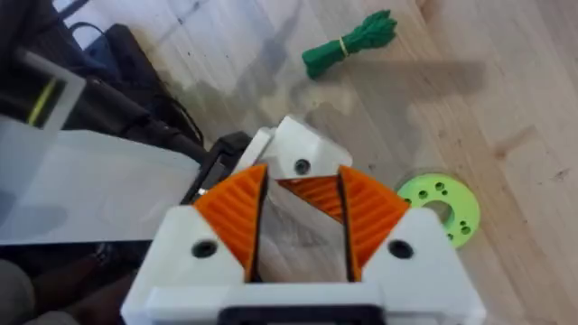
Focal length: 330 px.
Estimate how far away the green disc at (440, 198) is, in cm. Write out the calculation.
True size ~ 8.7 cm
Edges: (416, 176), (475, 230)
Size in the image = sqrt((475 - 416)**2 + (230 - 176)**2) = 80 px
Distance from the camera = focal length * true size / size in the image = 330 * 8.7 / 80 = 35.9 cm
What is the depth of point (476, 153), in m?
0.355
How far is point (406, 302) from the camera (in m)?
0.095
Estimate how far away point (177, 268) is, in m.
0.106
